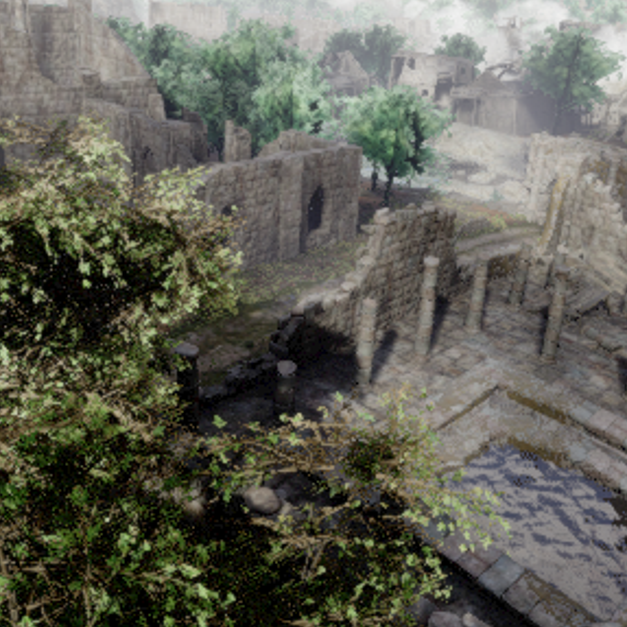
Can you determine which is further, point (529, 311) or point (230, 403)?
point (529, 311)

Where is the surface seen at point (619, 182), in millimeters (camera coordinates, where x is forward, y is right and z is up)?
(43380, 20014, 8579)

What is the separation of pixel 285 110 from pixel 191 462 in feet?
135

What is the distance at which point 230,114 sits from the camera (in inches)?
2114

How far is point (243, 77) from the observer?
197 feet

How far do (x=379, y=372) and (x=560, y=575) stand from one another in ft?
33.2

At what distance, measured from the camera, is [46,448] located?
5295 mm

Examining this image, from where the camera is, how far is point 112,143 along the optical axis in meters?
18.3

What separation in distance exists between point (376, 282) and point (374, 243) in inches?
61.8

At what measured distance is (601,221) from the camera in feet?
118

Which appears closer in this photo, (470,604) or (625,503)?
(470,604)

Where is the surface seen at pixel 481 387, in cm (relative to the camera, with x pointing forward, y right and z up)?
(2407, 595, -258)

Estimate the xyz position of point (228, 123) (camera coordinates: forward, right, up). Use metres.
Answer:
(47.24, -5.51, 12.79)

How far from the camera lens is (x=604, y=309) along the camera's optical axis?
31.7m

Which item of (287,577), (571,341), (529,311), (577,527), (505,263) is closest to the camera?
(287,577)

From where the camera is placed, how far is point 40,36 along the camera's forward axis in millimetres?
56011

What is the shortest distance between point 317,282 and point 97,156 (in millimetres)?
20198

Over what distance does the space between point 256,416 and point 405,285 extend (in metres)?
9.17

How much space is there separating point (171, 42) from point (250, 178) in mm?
47385

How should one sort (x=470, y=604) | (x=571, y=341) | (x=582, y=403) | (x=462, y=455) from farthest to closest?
(x=571, y=341), (x=582, y=403), (x=462, y=455), (x=470, y=604)

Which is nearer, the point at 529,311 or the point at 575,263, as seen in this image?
the point at 529,311

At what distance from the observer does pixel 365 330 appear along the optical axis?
909 inches

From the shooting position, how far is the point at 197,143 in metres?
51.2
